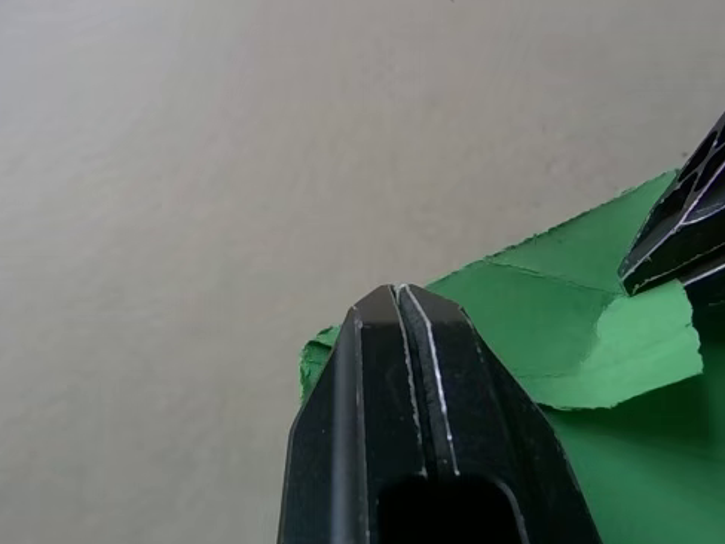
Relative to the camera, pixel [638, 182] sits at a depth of 13.6 cm.
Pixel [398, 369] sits 6.7 cm from the camera.
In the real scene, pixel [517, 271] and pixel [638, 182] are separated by 4.5 cm, point to point.
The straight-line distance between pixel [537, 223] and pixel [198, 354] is 7.8 cm.
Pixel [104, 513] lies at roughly 9.7 cm from the camera.
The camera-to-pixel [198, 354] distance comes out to 11.4 cm.
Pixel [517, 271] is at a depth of 11.4 cm.
